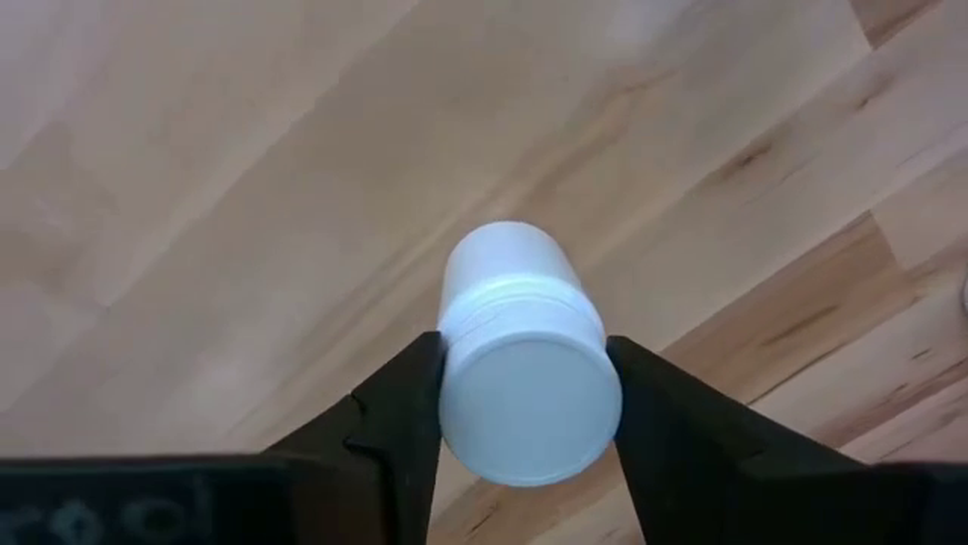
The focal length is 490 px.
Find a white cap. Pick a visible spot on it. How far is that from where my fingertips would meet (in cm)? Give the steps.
Where the fingertips would meet: pixel (532, 363), depth ≈ 11.0 cm
White cap: pixel (533, 391), depth ≈ 9.0 cm
Ahead = object depth - fingertip depth = 9.0 - 11.0 = -2.0 cm
Right of the fingertips ≈ -0.2 cm
Down from the fingertips ≈ 0.2 cm
Total distance = sqrt(ahead^2 + right^2 + down^2) = sqrt((-2.0)^2 + (-0.2)^2 + 0.2^2) = 2.0 cm
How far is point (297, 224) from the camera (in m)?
0.148
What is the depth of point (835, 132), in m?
0.145
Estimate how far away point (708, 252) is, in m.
0.158
